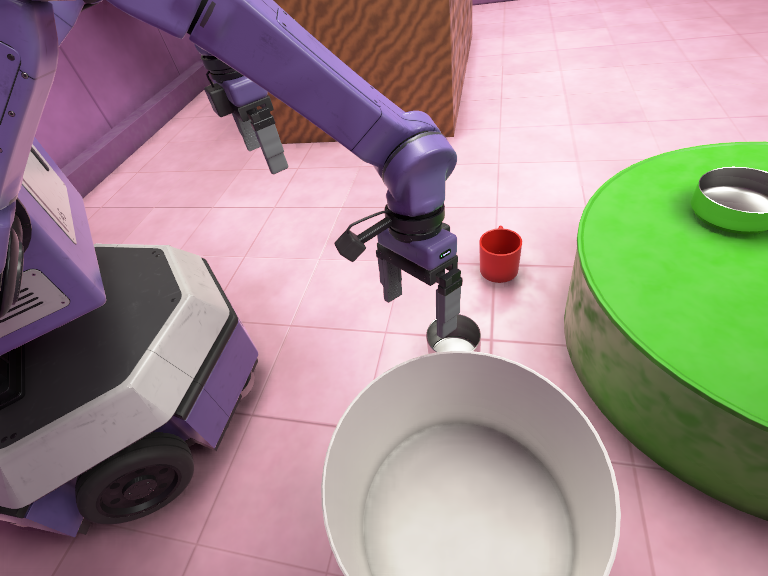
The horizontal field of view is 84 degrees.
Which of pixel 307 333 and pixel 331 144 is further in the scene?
pixel 331 144

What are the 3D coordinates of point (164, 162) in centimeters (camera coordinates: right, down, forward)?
(-84.2, -48.1, 163.4)

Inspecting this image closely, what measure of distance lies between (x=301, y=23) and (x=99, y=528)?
133.4 centimetres

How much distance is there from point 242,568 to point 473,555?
1.134ft

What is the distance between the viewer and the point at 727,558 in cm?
56.6

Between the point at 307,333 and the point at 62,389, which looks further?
the point at 307,333

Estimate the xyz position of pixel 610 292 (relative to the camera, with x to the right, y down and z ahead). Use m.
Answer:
(0.331, 0.007, 0.622)

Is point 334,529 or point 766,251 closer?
point 334,529

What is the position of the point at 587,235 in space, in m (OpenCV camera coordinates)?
(0.339, -0.087, 0.710)

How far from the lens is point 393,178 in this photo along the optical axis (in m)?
0.429

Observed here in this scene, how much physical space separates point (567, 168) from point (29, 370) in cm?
129.3

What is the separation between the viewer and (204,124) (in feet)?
5.999

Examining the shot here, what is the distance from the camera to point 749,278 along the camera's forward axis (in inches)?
23.72

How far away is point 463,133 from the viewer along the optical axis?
144.3 centimetres

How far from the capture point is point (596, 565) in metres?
0.454

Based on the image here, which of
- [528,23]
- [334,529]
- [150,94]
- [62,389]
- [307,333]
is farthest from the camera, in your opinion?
[528,23]

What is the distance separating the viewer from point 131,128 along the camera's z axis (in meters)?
1.718

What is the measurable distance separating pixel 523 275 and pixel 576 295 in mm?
242

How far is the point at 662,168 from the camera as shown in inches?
31.58

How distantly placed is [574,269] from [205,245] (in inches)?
38.42

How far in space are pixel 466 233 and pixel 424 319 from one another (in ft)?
0.972

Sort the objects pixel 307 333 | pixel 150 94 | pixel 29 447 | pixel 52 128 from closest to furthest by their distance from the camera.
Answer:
1. pixel 29 447
2. pixel 307 333
3. pixel 52 128
4. pixel 150 94

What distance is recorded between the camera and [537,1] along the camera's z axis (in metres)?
2.299
